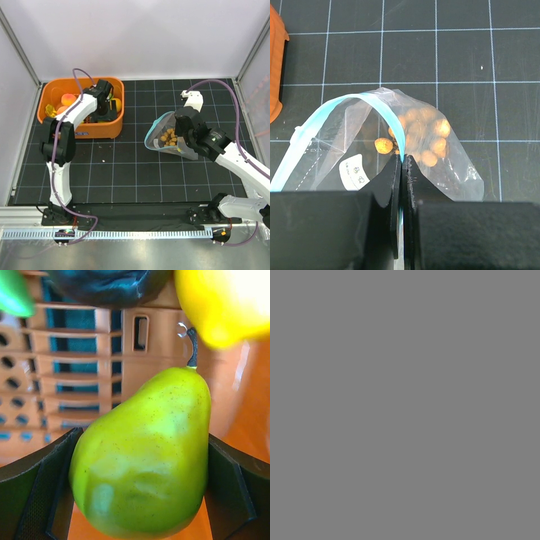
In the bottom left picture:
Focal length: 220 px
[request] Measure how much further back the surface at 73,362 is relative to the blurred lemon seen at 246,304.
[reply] 7.7 centimeters
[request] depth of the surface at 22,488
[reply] 7.1 centimeters
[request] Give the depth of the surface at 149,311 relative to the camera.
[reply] 14.1 centimeters
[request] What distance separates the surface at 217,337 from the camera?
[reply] 9.4 centimeters
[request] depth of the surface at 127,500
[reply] 8.8 centimeters
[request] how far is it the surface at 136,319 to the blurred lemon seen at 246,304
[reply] 7.9 centimeters
